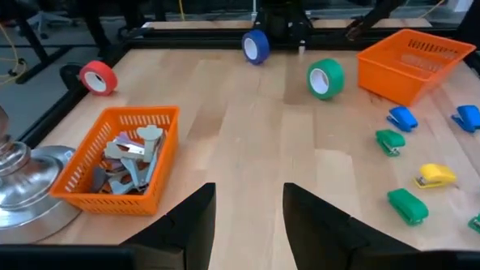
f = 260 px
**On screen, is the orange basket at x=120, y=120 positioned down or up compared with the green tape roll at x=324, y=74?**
down

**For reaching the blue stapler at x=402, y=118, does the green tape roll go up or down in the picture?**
down

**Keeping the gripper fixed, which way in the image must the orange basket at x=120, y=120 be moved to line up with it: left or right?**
right

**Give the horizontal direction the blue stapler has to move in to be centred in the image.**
left

